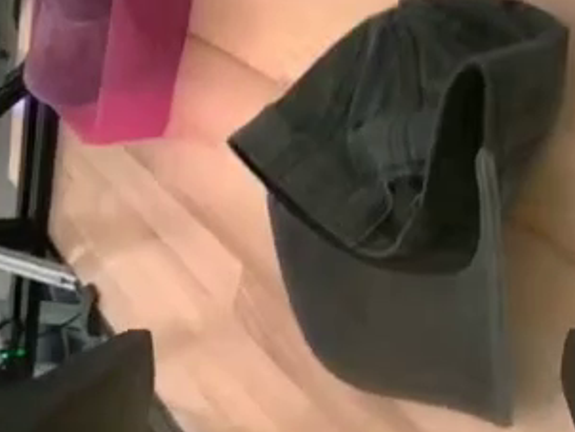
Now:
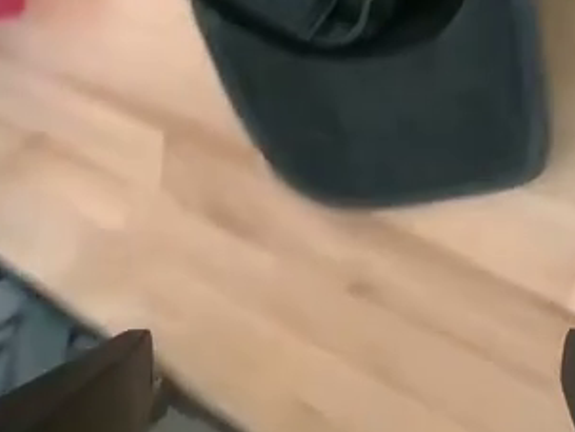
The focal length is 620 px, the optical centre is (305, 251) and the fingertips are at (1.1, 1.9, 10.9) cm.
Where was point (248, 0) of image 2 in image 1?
[308, 208]
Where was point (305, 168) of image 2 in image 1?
[332, 344]
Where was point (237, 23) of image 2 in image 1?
[299, 218]
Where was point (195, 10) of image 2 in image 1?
[268, 199]
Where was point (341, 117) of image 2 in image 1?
[369, 311]
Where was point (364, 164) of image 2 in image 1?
[378, 354]
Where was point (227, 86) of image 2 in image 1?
[280, 262]
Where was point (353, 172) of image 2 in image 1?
[366, 357]
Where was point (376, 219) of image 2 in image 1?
[391, 402]
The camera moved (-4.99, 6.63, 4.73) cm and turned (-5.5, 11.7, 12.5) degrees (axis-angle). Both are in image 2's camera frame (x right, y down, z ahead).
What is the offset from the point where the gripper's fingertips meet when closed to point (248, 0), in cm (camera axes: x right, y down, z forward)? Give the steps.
Same point in image 1: (308, 208)
Lens distortion: small
With the camera's turn undone = (308, 208) rotated by (5.5, -11.7, -12.5) degrees = (163, 161)
Disparity in y = 161 - 0 = 161 px
Pixels from centre = 161 - 251 = -90 px
Depth = (focal length * move down - pixels from centre * move ahead) / disparity = (620 * 6.63 - (-90) * 4.73) / 161 = (4110.6 - (-425.7)) / 161 = 4536.3 / 161 = 28.2 cm
Right of the camera = (x - centre x) * depth / focal length = (248 - 305) * 28.2 / 620 = -2.6 cm
Down from the camera = (y - centre y) * depth / focal length = (0 - 251) * 28.2 / 620 = -11.4 cm
From the fingertips = (right, down, depth) - fingertips = (-2.6, -11.4, 28.2) - (1.1, 1.9, 10.9) = (-3.7, -13.3, 17.3) cm
Between the fingers? no
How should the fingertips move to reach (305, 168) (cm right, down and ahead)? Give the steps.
Same point in image 1: (332, 344)
Lens distortion: small
With the camera's turn undone = (332, 344) rotated by (5.5, -11.7, -12.5) degrees = (219, 290)
Disparity in y = 290 - 168 = 122 px
Pixels from centre = 290 - 251 = 39 px
Depth = (focal length * move down - pixels from centre * move ahead) / disparity = (620 * 6.63 - 39 * 4.73) / 122 = (4110.6 - 184.47) / 122 = 3926.13 / 122 = 32.2 cm
Right of the camera = (x - centre x) * depth / focal length = (305 - 305) * 32.2 / 620 = 0.0 cm
Down from the camera = (y - centre y) * depth / focal length = (168 - 251) * 32.2 / 620 = -4.3 cm
From the fingertips = (right, down, depth) - fingertips = (0.0, -4.3, 32.2) - (1.1, 1.9, 10.9) = (-1.1, -6.2, 21.3) cm
Between the fingers? no
